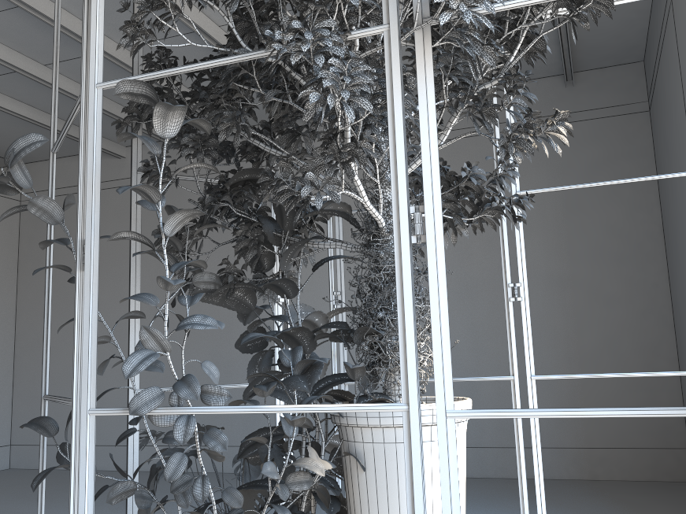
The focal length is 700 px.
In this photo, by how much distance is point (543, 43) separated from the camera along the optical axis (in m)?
2.80

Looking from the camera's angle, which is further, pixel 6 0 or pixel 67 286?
pixel 67 286

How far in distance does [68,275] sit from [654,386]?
7521mm

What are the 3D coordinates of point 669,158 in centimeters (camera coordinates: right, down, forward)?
(285, -86, 609)

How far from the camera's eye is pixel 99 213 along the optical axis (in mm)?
2376

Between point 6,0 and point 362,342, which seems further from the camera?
point 6,0

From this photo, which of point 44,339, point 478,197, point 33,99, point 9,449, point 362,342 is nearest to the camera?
point 362,342

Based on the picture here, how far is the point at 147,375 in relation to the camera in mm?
9063

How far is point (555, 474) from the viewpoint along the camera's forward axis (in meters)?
7.22

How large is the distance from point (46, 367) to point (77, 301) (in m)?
0.80

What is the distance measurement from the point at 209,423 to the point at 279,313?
17.4 ft

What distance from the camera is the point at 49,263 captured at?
10.1 ft

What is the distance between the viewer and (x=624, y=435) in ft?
23.1

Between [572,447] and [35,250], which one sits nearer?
[572,447]

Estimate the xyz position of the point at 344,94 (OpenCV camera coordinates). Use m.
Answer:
(0.00, -0.47, 2.01)

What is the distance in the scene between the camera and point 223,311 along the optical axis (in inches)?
346

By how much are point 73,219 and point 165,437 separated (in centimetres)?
792

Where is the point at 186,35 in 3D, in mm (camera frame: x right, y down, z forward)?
(-1460, -2069, 6471)

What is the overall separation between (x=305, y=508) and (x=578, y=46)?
5.60m

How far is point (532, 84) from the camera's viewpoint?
7.81m

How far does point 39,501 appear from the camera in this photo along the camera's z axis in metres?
2.94

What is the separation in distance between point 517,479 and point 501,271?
2181 millimetres

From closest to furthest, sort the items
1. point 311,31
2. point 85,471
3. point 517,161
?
1. point 311,31
2. point 85,471
3. point 517,161
